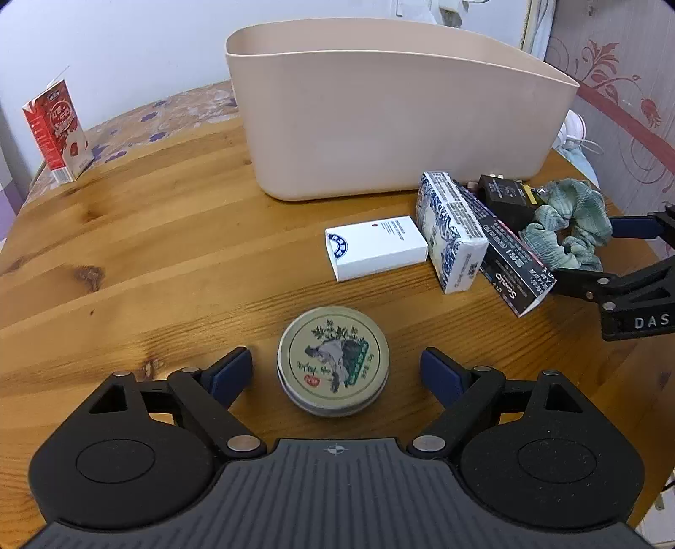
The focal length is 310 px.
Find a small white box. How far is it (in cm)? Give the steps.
Pixel: (376, 247)
Opposite edges: (328, 256), (422, 236)
Size in the image = √((422 - 328)² + (256 - 236)²) = 96 px
Real size ≈ 6.2 cm
Depth = focal length · real size / size in the image = 310 · 6.2 / 96 = 20.0 cm
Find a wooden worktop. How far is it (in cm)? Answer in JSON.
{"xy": [127, 262], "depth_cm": 20.3}
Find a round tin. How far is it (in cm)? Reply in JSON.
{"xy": [333, 360], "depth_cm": 14.1}
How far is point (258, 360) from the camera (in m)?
0.162
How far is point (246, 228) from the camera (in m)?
0.222
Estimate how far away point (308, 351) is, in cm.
14.3
